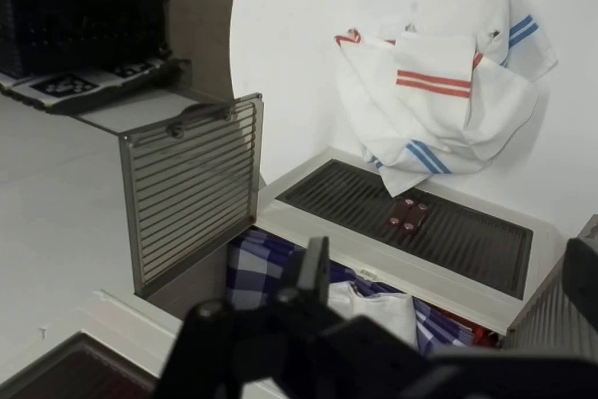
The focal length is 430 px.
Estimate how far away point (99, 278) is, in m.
1.031
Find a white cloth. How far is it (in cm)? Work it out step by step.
Pixel: (437, 90)
Edges: (353, 130), (543, 35)
Size in pixels = sqrt((543 - 353)^2 + (130 - 35)^2) = 212 px
Real size ≈ 33.5 cm
Depth = focal length * real size / size in pixels = 430 * 33.5 / 212 = 67.9 cm
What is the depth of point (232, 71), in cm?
92.3
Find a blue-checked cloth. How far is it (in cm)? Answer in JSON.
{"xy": [261, 251], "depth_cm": 62.5}
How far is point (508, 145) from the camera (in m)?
0.751
